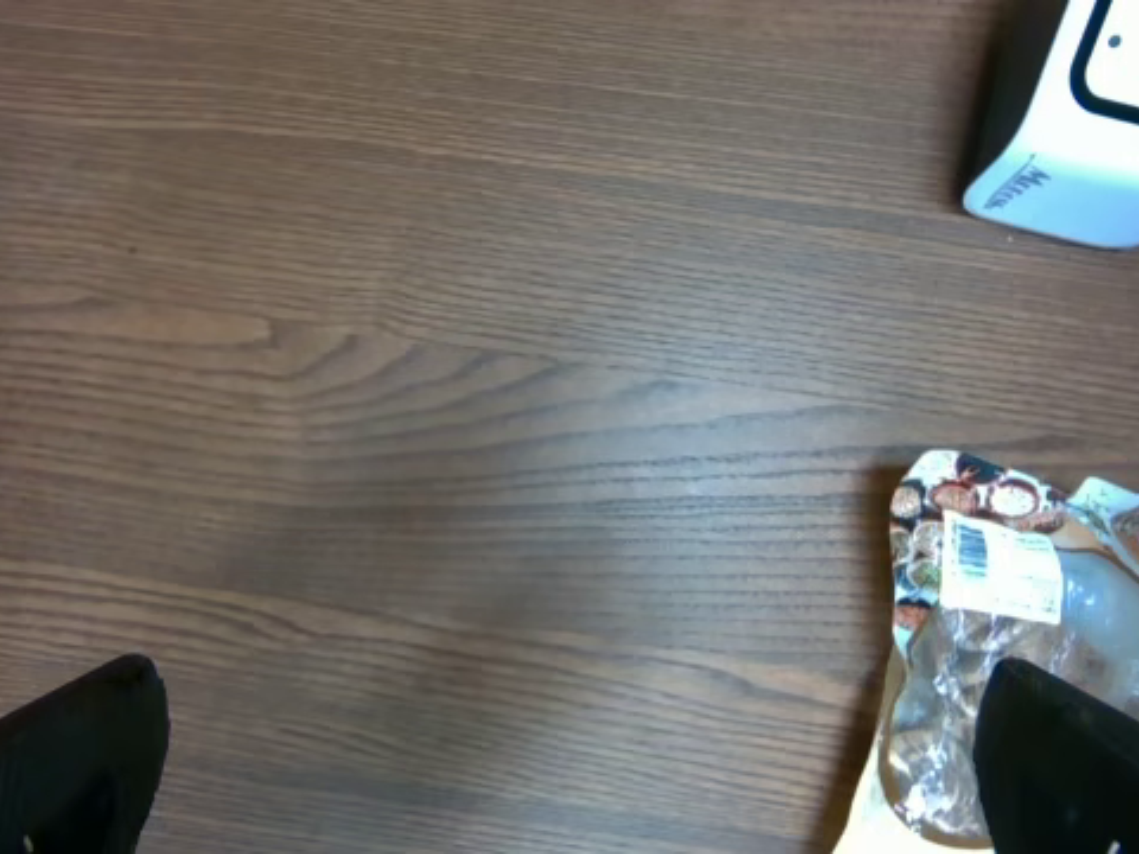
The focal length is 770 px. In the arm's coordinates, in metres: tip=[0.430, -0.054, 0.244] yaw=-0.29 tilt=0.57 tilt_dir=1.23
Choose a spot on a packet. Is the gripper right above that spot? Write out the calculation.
Packet: pixel (1097, 606)
Going straight down, the gripper lands at: (540, 567)
Offset right in the picture ≈ 0.249 m
Offset up in the picture ≈ -0.014 m
Picture right, in the arm's axes = (cos(yaw), sin(yaw)) = (cos(-0.29), sin(-0.29)) = (0.958, -0.286)
Picture up, in the arm's axes = (-sin(yaw), cos(yaw)) = (0.286, 0.958)
Move = offset right · picture right + offset up · picture up = 0.249 · (0.958, -0.286) + (-0.014) · (0.286, 0.958) = (0.235, -0.085) m
Goal = tip + move = (0.430, -0.054) + (0.235, -0.085) = (0.665, -0.139) m
Length of the move = √(0.235² + (-0.085)²) = 0.250 m
Lined up (within 0.02 m)? 0.250 ≥ 0.02, so no
